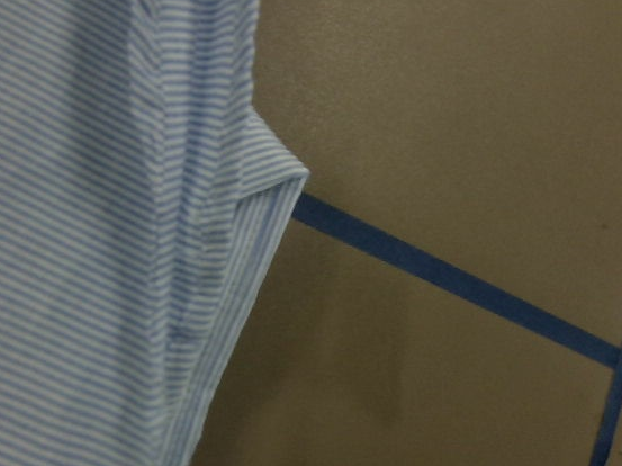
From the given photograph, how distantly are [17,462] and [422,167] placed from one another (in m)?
0.157

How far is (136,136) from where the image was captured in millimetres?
146

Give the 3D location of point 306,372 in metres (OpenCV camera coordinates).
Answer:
(-0.002, 0.046, 0.172)

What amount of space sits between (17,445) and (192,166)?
0.284ft

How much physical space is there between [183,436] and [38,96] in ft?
0.342

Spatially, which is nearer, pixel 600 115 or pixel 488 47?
pixel 488 47

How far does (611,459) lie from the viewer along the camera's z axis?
226 mm

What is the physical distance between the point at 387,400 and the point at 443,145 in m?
0.097

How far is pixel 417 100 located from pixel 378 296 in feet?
0.246

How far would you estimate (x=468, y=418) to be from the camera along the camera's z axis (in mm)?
196

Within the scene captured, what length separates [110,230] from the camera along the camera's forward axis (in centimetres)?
14.3

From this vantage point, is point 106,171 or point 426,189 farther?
point 426,189

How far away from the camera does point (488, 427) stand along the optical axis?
20.0 cm

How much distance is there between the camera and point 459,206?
201 millimetres

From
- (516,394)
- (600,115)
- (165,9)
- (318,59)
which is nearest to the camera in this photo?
(165,9)

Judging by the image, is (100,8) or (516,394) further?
(516,394)

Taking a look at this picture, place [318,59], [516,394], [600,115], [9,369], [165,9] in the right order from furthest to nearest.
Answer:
[600,115]
[516,394]
[318,59]
[165,9]
[9,369]

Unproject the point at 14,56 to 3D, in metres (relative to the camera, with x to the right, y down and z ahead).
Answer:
(-0.079, -0.047, 0.138)

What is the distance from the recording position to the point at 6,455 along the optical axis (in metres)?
0.128

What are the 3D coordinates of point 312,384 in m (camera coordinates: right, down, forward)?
(0.000, 0.050, 0.173)

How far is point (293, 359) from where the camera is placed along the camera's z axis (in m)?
0.171

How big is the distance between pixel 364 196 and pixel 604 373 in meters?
0.137

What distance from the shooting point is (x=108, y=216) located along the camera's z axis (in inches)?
5.64
